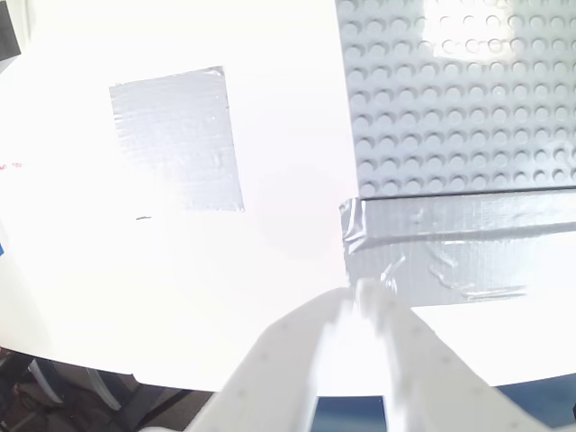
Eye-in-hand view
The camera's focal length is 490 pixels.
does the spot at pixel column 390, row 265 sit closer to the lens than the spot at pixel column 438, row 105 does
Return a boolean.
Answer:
False
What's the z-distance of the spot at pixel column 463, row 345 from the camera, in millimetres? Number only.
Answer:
194
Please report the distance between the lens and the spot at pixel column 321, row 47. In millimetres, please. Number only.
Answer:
157
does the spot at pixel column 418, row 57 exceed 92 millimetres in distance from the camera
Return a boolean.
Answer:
True
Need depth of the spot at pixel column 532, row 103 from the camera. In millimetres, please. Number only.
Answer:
147
